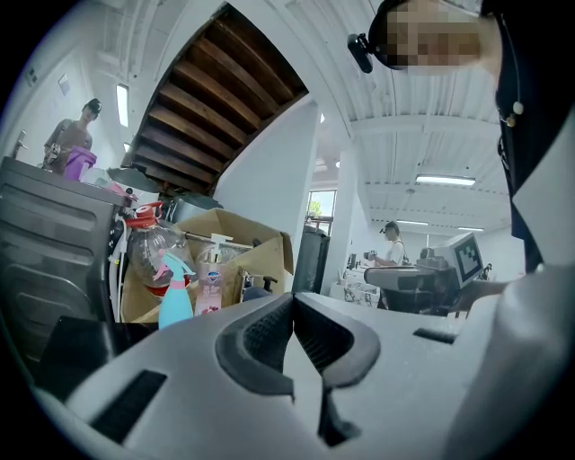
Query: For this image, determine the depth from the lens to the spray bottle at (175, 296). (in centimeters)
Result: about 21.0cm
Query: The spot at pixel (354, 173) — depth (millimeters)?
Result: about 1683mm
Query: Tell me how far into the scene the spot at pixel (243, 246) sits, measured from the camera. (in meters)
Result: about 0.579m
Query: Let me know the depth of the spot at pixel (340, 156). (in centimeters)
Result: about 182.6cm
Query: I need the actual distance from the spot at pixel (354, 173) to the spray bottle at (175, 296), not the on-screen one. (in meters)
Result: about 2.052m
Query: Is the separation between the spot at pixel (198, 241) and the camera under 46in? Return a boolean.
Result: true
